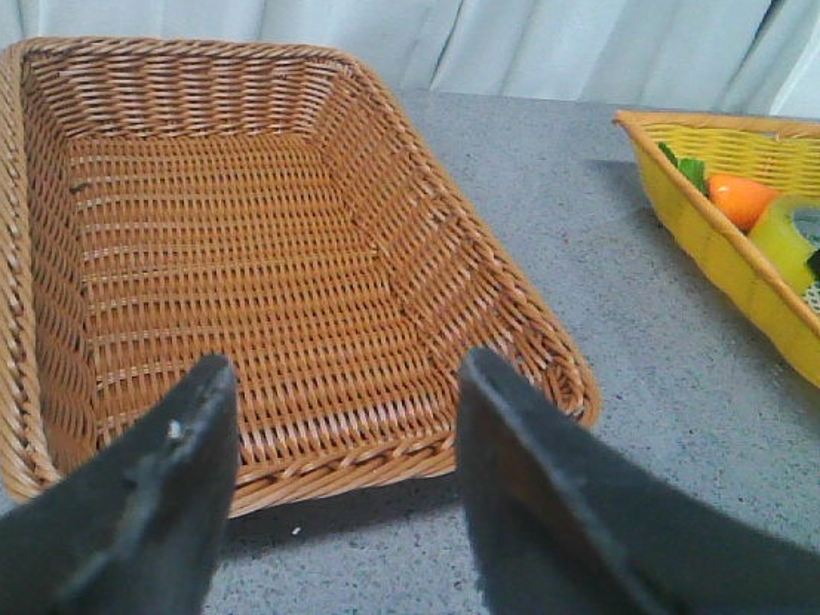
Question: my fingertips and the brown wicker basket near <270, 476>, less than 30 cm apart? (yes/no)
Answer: Yes.

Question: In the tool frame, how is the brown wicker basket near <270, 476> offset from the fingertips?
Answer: 2.4 cm to the left, 9.5 cm down, 10.9 cm forward.

